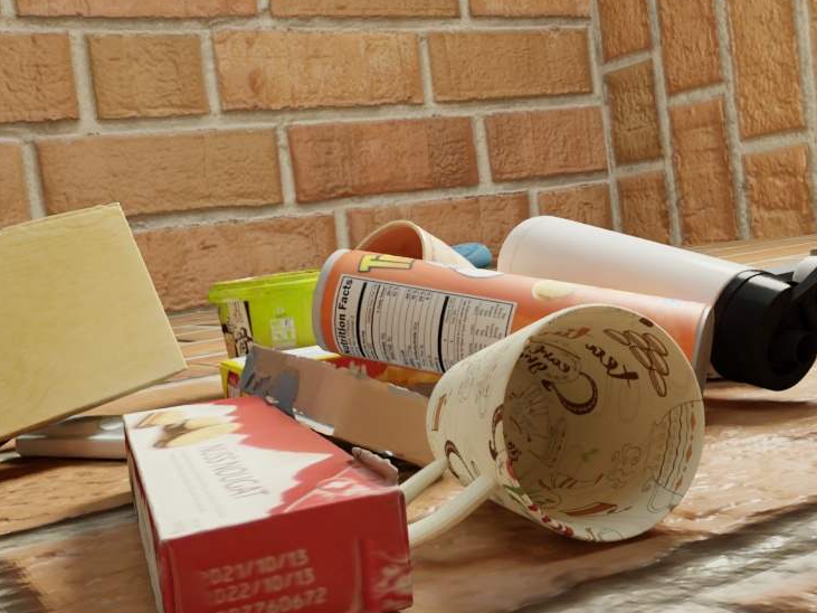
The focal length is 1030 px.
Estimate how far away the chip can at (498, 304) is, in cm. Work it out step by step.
Edges: (312, 299), (708, 360)
Real size across the line of sight ≈ 21.9 cm
Apparent size = √((708 − 312)² + (360 − 299)²) = 401 px
Depth = focal length × real size ÷ apparent size = 1030 × 21.9 ÷ 401 = 56.3 cm
